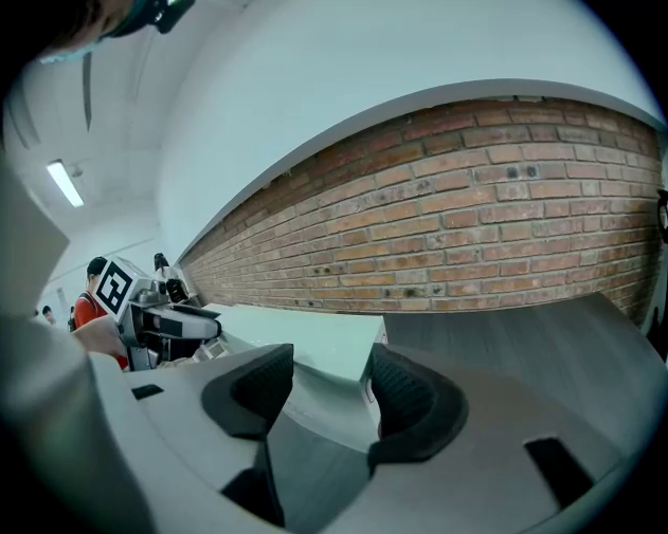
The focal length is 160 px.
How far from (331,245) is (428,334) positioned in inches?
19.06

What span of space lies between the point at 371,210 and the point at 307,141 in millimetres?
307

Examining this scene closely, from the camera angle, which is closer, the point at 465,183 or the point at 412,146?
the point at 465,183

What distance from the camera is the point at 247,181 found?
0.585m

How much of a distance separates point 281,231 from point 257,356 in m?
0.774

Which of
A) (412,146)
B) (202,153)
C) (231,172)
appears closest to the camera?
(412,146)

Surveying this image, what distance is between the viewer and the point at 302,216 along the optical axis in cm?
67.9

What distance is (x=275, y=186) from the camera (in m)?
0.691

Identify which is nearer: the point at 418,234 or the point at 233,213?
the point at 418,234

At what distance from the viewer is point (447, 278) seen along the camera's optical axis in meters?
0.478

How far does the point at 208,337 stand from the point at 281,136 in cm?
59.9

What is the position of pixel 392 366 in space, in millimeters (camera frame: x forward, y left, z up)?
(68, -28, -48)

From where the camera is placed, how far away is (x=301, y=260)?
30.44 inches

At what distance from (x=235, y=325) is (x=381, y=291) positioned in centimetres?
55.7

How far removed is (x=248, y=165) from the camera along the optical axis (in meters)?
0.552

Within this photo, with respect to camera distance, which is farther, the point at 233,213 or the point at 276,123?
the point at 233,213

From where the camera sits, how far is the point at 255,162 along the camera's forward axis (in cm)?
52.9

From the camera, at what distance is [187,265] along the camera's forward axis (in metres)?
2.105

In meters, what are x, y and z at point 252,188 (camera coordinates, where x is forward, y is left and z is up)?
(0.653, 0.378, 0.362)

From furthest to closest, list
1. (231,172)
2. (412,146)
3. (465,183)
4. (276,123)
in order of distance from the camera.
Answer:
(231,172)
(276,123)
(412,146)
(465,183)

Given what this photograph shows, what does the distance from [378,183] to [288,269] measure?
60.2cm

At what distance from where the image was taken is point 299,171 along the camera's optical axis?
605mm

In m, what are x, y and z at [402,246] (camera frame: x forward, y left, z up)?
(0.521, -0.236, 0.069)
